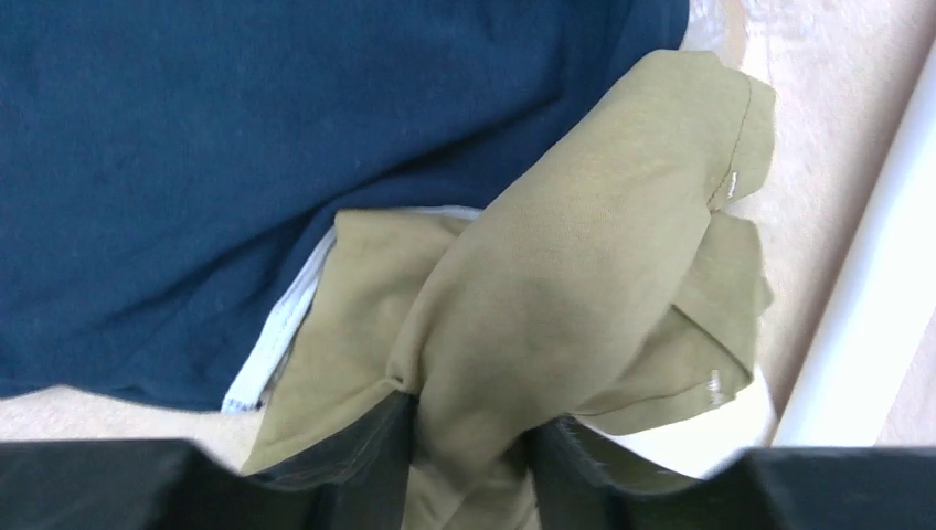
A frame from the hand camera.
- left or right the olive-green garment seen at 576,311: right
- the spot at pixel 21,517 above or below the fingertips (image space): below
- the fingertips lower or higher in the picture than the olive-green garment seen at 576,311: lower
